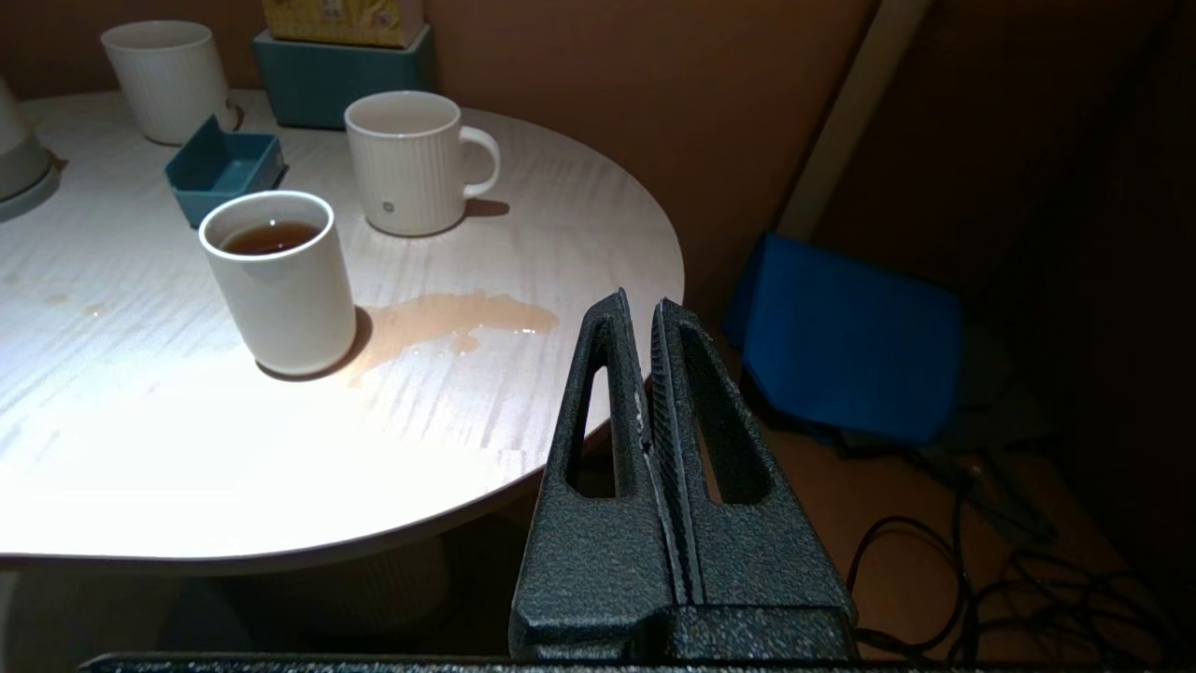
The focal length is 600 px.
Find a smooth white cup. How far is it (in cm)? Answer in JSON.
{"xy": [277, 280], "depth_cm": 33.5}
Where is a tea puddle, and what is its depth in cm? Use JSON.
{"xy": [449, 319], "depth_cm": 44.9}
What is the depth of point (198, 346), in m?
0.409
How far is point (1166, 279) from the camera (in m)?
0.636
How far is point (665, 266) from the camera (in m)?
0.516
